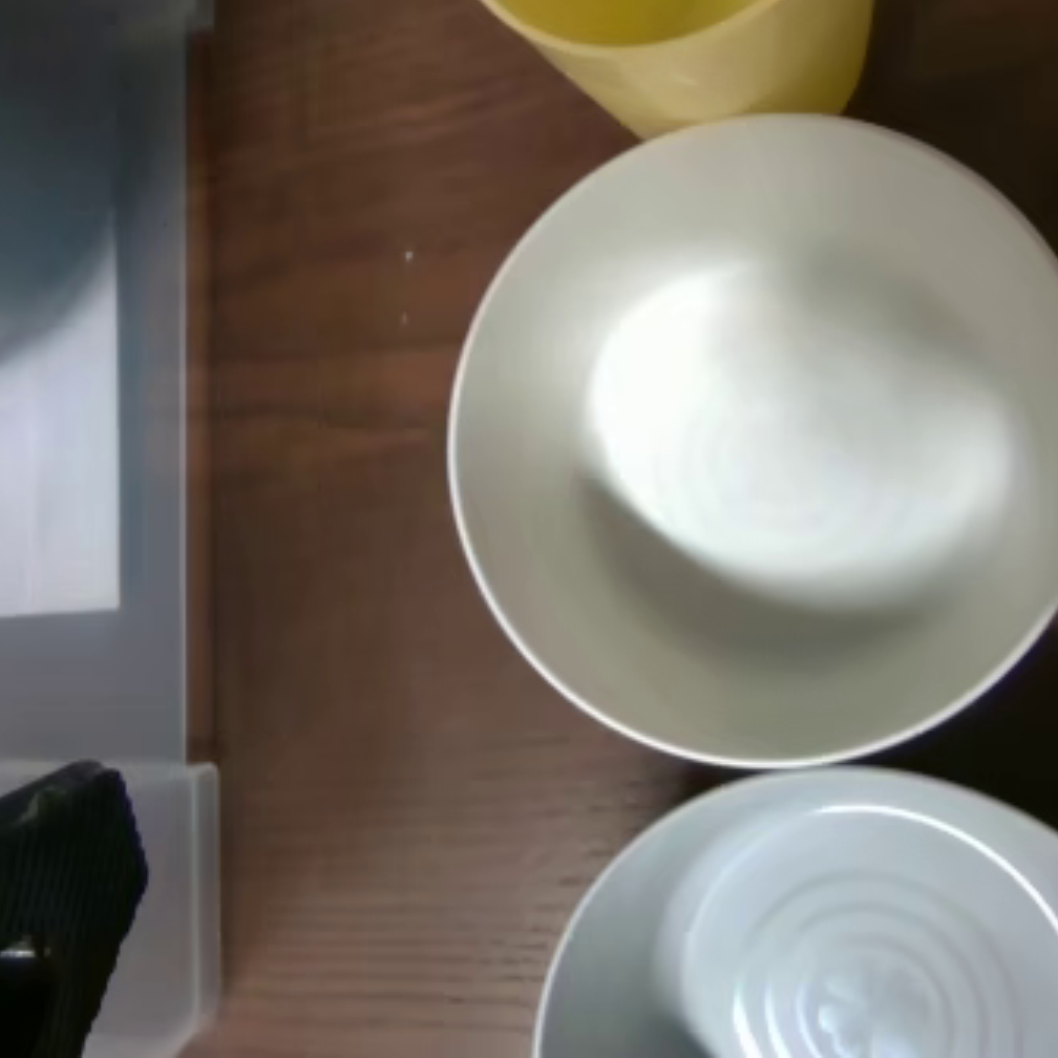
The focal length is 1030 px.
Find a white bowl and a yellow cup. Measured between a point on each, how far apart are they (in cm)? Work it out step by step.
White bowl: at (779, 448), depth ≈ 22.8 cm
Yellow cup: at (643, 7), depth ≈ 23.2 cm
Gap across the image ≈ 10.5 cm
Depth gap = 23.2 - 22.8 = 0.4 cm
Straight-line distance = sqrt(gap across the image^2 + depth gap^2) = sqrt(10.5^2 + 0.4^2) = 10.5 cm
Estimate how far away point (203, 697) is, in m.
0.271
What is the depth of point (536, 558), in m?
0.211
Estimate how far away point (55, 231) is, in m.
0.290
